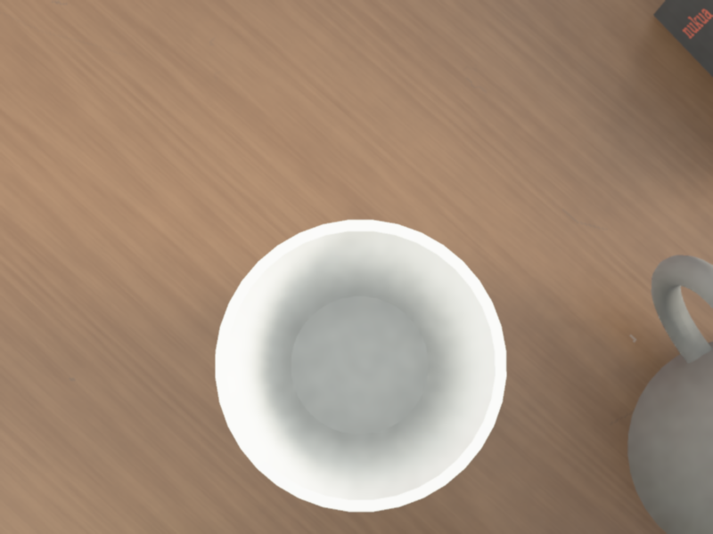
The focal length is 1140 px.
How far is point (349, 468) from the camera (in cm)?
36.0
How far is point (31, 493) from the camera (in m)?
0.424
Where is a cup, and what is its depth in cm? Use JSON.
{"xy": [360, 365], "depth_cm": 42.5}
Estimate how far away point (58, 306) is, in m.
0.430
